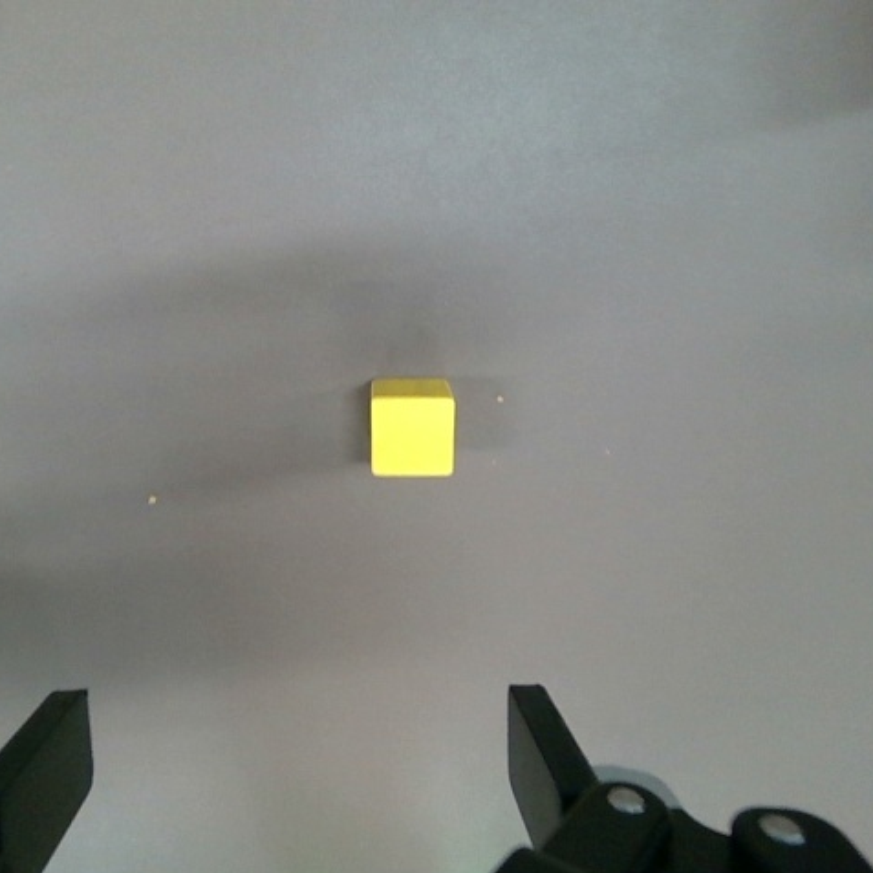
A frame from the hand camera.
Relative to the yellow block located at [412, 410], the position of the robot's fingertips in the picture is lower.
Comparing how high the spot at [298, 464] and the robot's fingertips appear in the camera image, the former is higher.
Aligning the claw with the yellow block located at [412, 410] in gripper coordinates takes 5.2 cm right and 4.8 cm up.
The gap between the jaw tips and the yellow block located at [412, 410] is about 27.0 cm.
